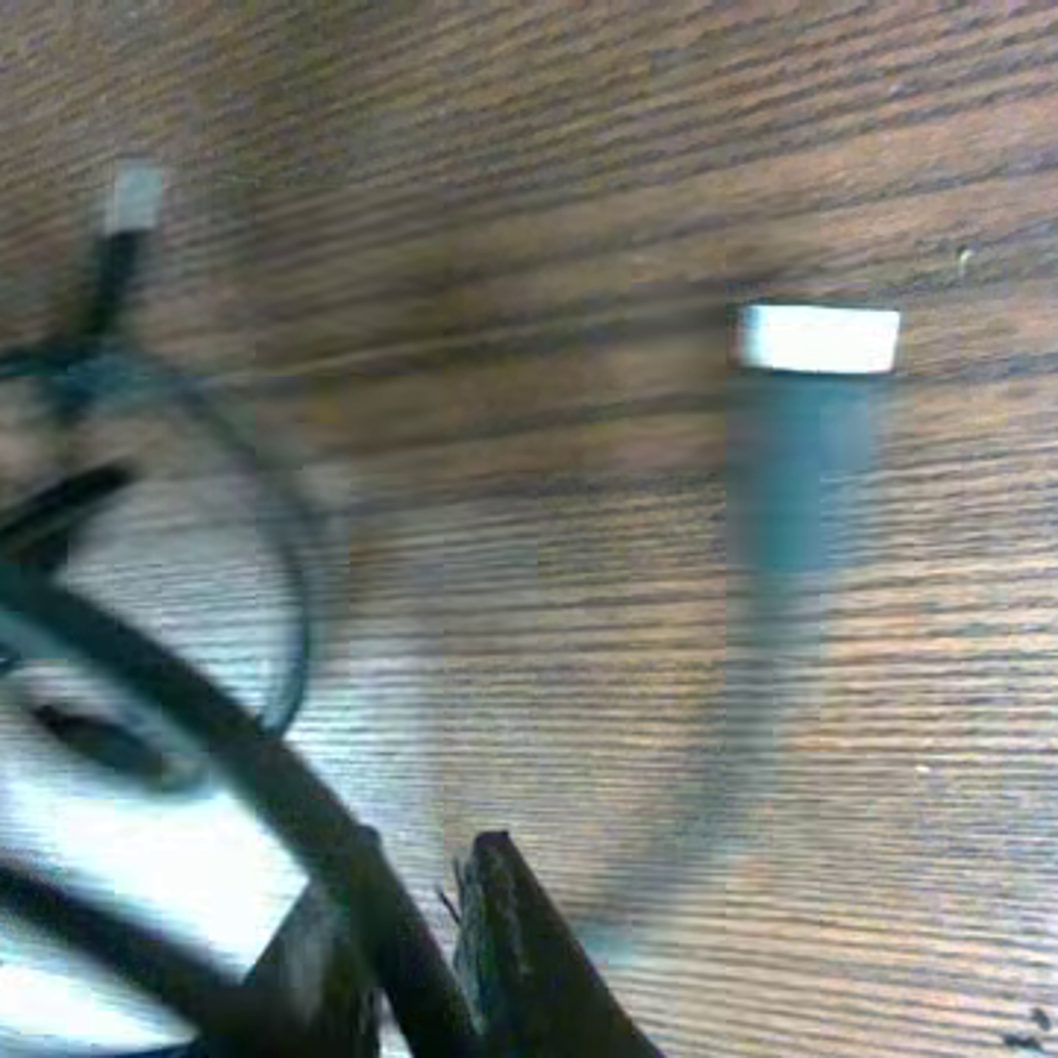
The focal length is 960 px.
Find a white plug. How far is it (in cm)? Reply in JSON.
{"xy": [815, 336], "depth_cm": 10.9}
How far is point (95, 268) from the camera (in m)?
0.156
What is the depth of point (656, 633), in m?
0.126
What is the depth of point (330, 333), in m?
0.138
